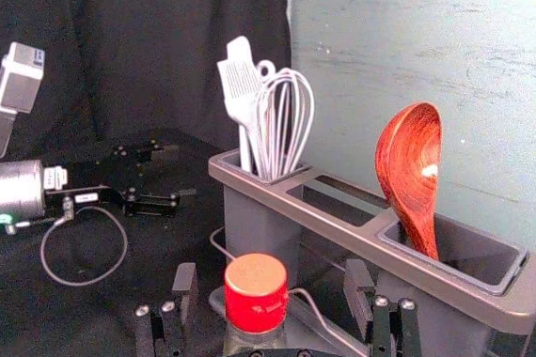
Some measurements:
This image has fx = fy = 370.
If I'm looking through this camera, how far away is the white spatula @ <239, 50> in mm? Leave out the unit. 321
